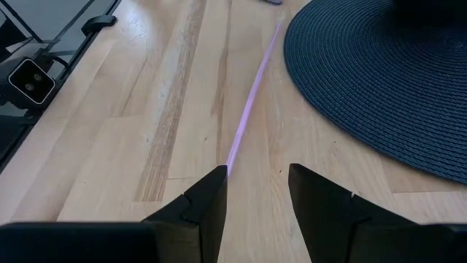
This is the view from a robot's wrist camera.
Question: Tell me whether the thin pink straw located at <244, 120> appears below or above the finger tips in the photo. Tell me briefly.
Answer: In the photo, the thin pink straw located at <244, 120> is above the finger tips.

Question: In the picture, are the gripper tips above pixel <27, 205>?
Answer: Yes.

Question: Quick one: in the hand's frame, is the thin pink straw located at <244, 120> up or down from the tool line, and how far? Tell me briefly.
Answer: The gripper should go 0.020m down.

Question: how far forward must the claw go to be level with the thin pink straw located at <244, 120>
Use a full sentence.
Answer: The fingertips would draw even with the thin pink straw located at <244, 120> after a forward move of 0.140m.

